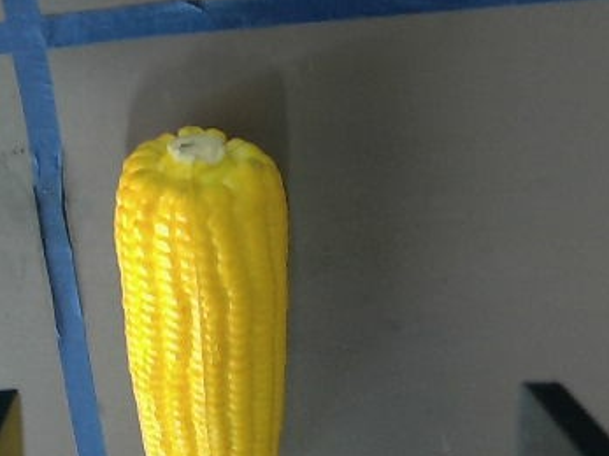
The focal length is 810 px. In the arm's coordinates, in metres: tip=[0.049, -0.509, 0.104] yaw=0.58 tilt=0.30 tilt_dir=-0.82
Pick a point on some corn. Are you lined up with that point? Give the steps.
Corn: pixel (200, 225)
Spot straight below the gripper: (232, 235)
Gap right in the image ≈ -0.009 m
Gap up in the image ≈ 0.003 m
Image right, in the arm's axes = (cos(yaw), sin(yaw)) = (cos(0.58), sin(0.58)) = (0.836, 0.548)
Image up, in the arm's axes = (-sin(yaw), cos(yaw)) = (-0.548, 0.836)
Move = gap right * image right + gap up * image up = -0.009 * (0.836, 0.548) + 0.003 * (-0.548, 0.836) = (-0.009, -0.002) m
New position = tip + move = (0.049, -0.509) + (-0.009, -0.002) = (0.040, -0.511) m
Distance to move = sqrt((-0.009)^2 + (-0.002)^2) = 0.009 m
Lined up (within 0.02 m)? 0.009 < 0.02, so yes
